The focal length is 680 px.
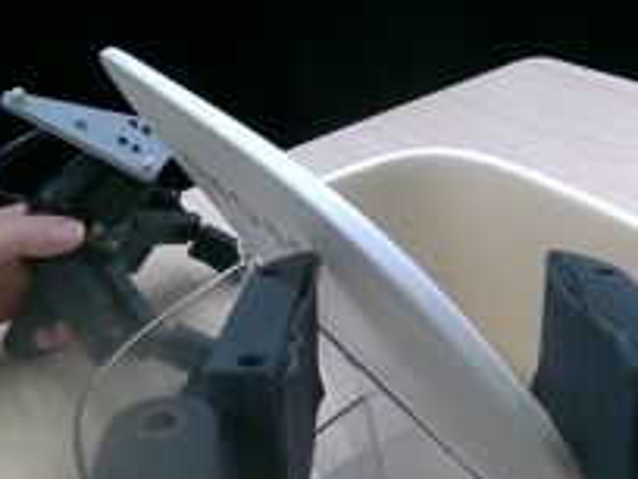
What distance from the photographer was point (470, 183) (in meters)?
0.239

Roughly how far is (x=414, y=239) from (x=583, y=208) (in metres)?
0.074

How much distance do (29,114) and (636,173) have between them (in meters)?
0.388

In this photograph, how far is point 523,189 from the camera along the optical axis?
21.9 centimetres

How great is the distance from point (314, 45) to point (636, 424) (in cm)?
98.0

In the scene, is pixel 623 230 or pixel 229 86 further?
pixel 229 86

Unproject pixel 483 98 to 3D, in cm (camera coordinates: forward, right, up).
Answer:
(63.7, 15.6, 13.3)

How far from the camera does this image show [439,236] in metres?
0.256

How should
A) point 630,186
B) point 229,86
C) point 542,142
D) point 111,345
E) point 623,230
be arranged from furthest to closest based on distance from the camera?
point 229,86
point 542,142
point 630,186
point 111,345
point 623,230

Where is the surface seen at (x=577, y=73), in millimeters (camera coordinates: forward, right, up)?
(644, 250, 160)

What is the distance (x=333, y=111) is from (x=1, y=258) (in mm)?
771

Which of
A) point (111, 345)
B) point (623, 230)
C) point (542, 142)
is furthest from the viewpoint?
point (542, 142)

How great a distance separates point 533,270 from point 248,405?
0.570 feet

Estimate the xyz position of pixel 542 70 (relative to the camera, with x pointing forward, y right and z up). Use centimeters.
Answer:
(67.1, 22.5, 16.9)

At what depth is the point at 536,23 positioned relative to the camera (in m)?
1.141

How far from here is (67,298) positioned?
0.342m

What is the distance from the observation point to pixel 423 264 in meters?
0.264

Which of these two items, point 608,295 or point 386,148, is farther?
point 386,148

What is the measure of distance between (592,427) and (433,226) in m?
0.176

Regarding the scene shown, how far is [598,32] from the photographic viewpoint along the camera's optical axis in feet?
3.862

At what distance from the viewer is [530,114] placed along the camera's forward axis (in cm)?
58.8

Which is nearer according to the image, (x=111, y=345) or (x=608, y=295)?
(x=608, y=295)

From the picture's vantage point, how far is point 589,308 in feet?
0.274
